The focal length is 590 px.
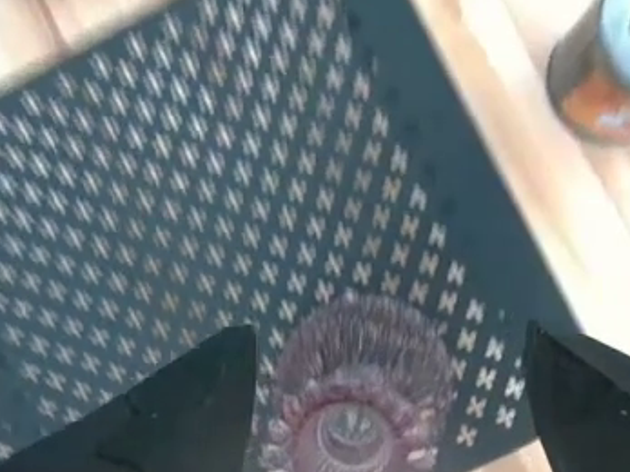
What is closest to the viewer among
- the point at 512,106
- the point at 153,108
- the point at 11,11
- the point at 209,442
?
the point at 209,442

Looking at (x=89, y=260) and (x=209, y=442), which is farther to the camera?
(x=89, y=260)

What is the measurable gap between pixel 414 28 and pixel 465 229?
82mm

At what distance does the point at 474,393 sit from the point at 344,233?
0.079 meters

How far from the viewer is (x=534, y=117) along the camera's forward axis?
13.90 inches

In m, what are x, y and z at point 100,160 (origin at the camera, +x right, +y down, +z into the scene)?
(-0.087, -0.031, 0.243)

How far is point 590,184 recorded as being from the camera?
348 millimetres

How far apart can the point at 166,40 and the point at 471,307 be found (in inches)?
6.40

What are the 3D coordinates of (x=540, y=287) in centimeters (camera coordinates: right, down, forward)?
(8.5, 2.0, 21.9)

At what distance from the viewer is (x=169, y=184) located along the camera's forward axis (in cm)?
24.0

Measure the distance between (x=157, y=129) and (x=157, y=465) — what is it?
196 millimetres

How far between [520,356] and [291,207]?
0.344ft

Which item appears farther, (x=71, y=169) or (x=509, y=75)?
(x=509, y=75)

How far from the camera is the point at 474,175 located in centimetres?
22.4

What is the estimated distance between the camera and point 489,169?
223mm

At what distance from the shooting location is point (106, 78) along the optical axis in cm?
24.4

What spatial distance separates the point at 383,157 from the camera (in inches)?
9.08

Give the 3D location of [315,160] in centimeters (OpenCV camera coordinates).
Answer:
(0.0, -3.0, 23.4)

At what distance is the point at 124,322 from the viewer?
23.8cm

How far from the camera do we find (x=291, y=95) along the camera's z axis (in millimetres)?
236

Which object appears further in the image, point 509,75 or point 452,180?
point 509,75

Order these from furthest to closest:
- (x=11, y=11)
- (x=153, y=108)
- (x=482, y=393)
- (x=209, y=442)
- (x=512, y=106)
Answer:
(x=11, y=11)
(x=512, y=106)
(x=153, y=108)
(x=482, y=393)
(x=209, y=442)
